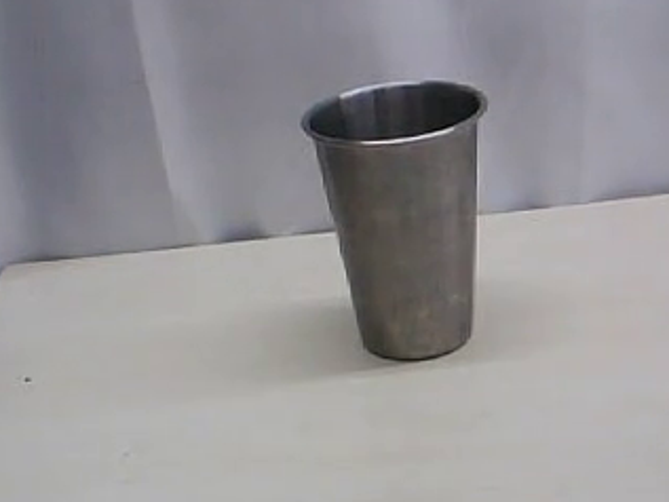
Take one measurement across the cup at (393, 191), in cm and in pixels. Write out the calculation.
Real span: about 14.3 cm
Opposite edges: (393, 83), (393, 359)
Apparent span = 359 - 83 = 276 px
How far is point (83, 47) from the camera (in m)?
0.626
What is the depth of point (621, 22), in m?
0.632
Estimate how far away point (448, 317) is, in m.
0.523
